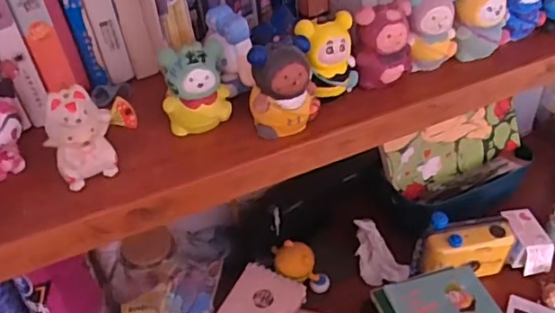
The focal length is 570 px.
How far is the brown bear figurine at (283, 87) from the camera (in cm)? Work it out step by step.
Edges: (283, 38), (283, 137)
True size: about 5.7 cm
Size in pixels = 137 - 38 = 99 px
Depth = focal length * true size / size in pixels = 570 * 5.7 / 99 = 32.8 cm
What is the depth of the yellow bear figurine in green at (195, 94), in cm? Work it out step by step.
Edges: (186, 45), (202, 133)
True size: about 5.1 cm
Size in pixels = sqrt((202 - 186)^2 + (133 - 45)^2) = 89 px
Depth = focal length * true size / size in pixels = 570 * 5.1 / 89 = 32.7 cm
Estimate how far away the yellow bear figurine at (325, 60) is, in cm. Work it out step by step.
Edges: (315, 18), (332, 98)
True size: about 5.0 cm
Size in pixels = sqrt((332 - 315)^2 + (98 - 18)^2) = 82 px
Depth = focal length * true size / size in pixels = 570 * 5.0 / 82 = 34.8 cm
